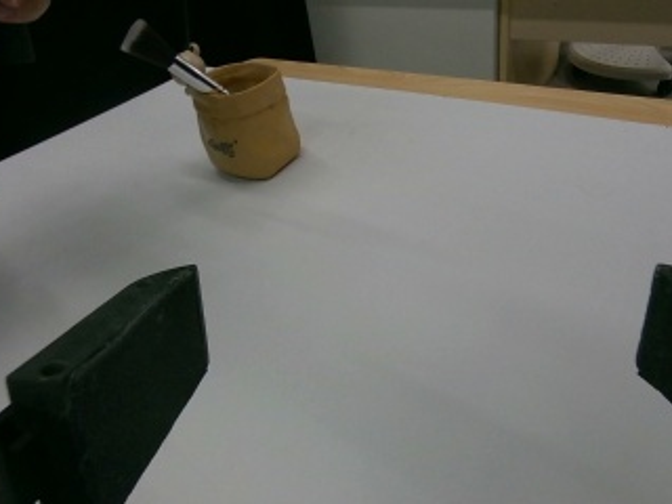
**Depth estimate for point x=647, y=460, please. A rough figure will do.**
170 mm

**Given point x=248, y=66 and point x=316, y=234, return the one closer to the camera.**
point x=316, y=234

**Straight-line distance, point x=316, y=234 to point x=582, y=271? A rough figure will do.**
175 mm

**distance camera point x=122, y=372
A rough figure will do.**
68 mm

